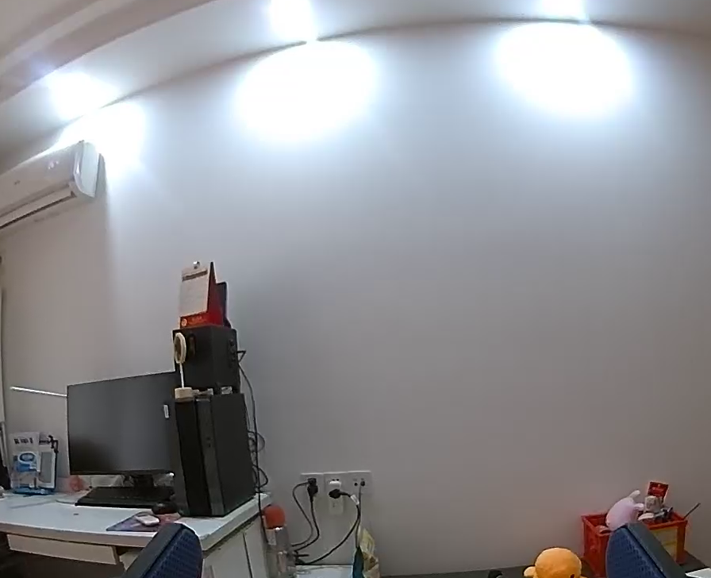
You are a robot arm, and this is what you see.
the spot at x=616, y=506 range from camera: 130.4 centimeters
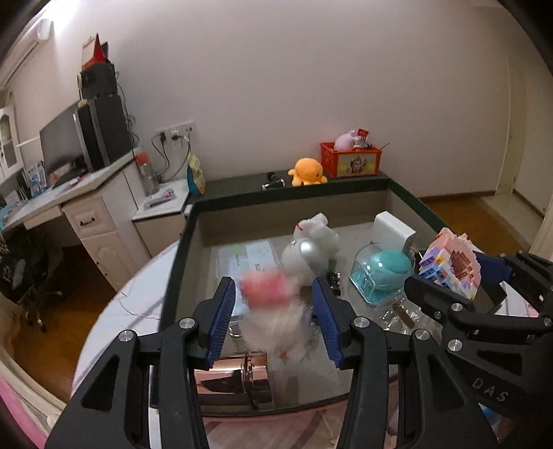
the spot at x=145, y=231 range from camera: 97.9 centimeters
